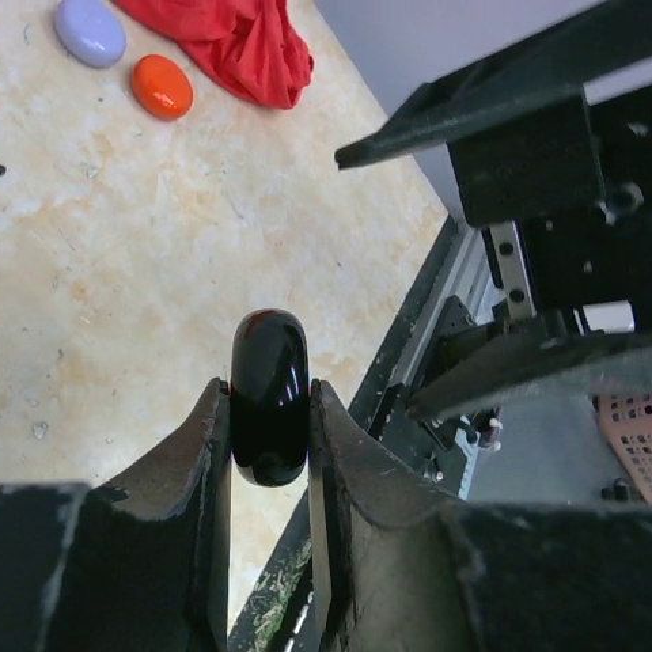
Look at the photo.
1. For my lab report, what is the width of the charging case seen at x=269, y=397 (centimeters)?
2.0 cm
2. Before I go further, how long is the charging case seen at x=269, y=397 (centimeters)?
4.7 cm
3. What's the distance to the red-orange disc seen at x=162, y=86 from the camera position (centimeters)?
39.0 cm
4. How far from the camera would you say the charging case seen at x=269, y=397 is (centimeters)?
12.9 cm
